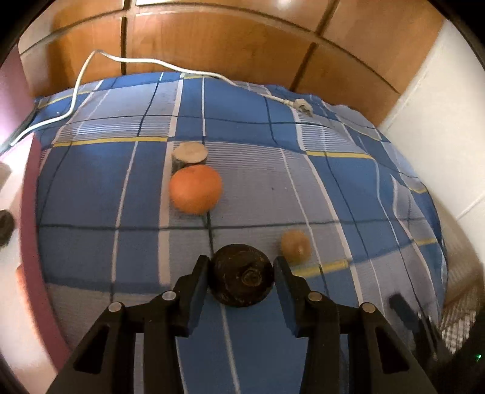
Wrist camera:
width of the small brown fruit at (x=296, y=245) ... 2.6 centimetres
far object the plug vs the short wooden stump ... the plug
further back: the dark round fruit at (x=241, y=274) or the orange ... the orange
